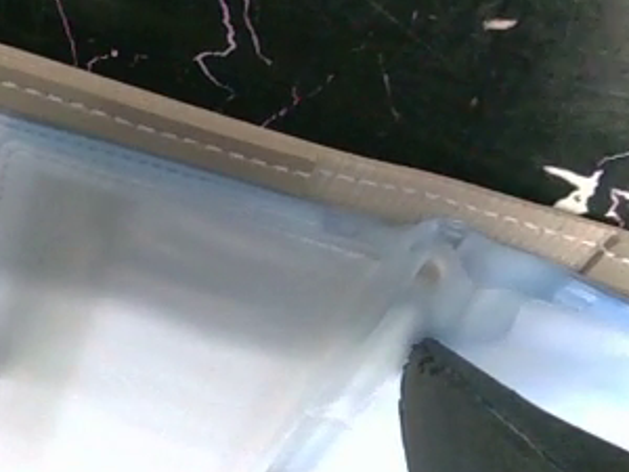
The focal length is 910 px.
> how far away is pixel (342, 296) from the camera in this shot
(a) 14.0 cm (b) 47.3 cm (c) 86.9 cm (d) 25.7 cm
a
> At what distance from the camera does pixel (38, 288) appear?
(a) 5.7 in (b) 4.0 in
a
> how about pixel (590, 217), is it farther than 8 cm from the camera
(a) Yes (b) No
a
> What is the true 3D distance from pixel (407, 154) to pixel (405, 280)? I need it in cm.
2.1 cm
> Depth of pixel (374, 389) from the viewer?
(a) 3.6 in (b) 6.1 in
b
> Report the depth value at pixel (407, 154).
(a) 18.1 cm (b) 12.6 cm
b
